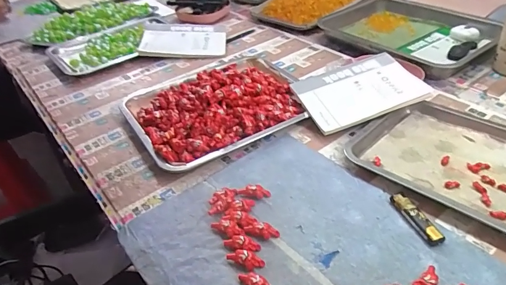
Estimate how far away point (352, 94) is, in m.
0.659
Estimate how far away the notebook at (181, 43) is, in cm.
95.7
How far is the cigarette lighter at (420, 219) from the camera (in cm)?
47.1
